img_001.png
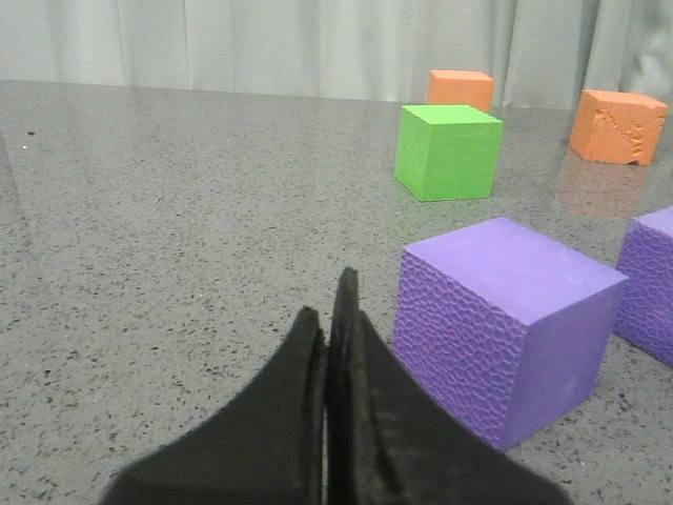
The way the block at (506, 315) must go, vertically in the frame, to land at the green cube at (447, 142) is up.
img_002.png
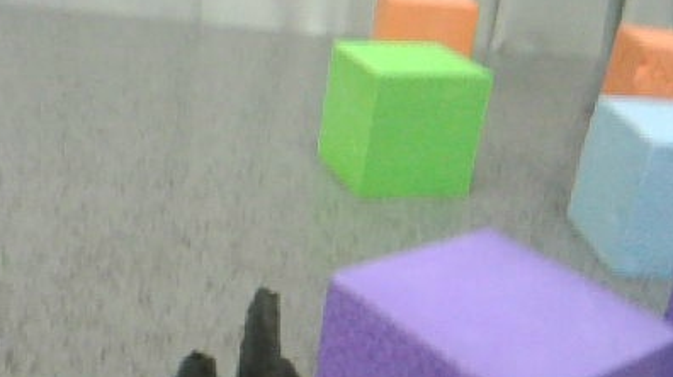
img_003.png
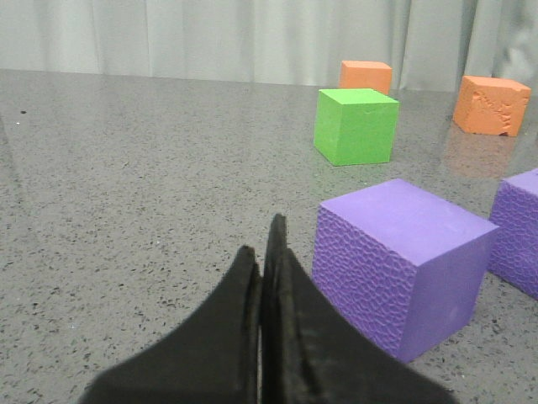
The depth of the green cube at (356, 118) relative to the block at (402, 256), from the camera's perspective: farther.
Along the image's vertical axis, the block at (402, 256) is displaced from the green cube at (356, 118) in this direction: down.
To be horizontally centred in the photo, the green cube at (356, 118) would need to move left.
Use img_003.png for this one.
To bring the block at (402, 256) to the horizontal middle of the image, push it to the left.
